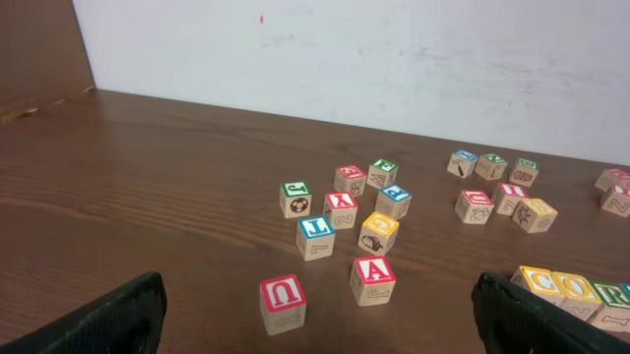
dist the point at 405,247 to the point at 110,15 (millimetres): 640
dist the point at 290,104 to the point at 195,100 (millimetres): 195
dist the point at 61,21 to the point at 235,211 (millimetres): 519
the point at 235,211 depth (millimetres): 372
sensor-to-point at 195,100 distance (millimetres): 637
